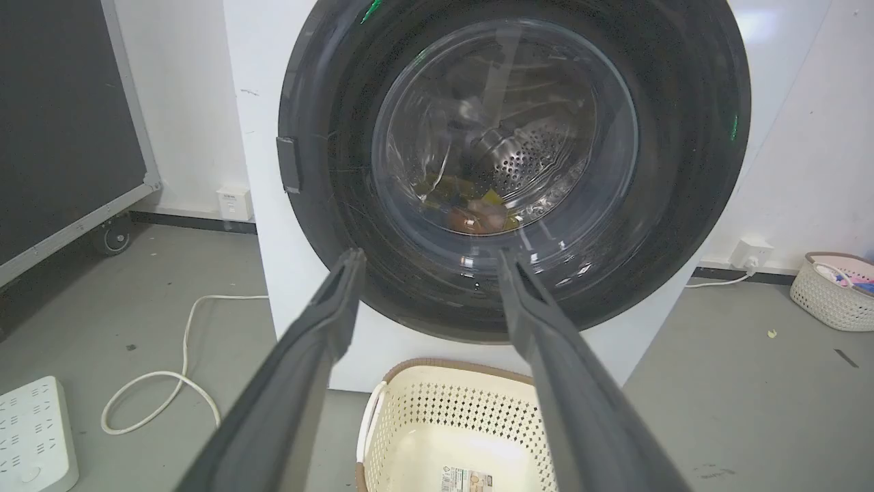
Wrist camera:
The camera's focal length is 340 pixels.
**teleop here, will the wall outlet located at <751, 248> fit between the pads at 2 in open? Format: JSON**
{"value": false}

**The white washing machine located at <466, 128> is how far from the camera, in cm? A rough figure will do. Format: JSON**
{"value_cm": 42}

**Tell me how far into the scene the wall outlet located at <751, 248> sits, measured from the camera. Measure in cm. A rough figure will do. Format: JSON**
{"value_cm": 103}

